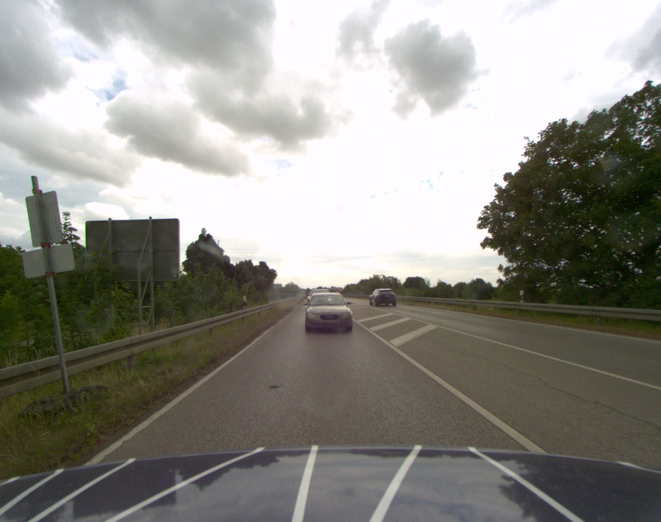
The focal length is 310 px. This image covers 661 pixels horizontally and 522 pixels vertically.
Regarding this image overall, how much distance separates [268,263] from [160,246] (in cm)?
5231

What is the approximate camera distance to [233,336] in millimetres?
10078

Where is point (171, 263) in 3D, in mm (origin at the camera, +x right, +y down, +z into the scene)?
(-3831, 56, 7177)

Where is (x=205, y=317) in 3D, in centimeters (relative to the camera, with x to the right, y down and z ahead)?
(-648, 290, 1527)

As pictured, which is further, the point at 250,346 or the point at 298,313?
the point at 298,313

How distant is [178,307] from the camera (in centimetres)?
1168

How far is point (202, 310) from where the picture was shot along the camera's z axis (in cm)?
1526

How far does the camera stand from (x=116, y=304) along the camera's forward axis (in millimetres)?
6430

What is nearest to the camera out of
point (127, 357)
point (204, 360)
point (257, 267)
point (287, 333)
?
point (127, 357)

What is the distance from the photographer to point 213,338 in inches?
351

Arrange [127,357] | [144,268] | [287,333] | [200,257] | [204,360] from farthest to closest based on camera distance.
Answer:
1. [200,257]
2. [287,333]
3. [144,268]
4. [204,360]
5. [127,357]

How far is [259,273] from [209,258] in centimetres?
2366

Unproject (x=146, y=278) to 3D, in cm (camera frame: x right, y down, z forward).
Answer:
(-437, 40, 704)

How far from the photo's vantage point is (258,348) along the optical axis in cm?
853

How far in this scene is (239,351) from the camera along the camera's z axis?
26.4ft

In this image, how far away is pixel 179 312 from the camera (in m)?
11.4

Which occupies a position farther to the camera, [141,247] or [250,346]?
[250,346]

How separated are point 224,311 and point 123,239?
8575 mm

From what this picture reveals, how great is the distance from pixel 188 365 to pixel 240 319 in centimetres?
606

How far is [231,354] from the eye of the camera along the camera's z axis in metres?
7.37

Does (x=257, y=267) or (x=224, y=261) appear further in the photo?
(x=257, y=267)

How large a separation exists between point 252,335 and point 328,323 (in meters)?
2.66

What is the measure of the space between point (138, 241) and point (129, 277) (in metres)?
0.89
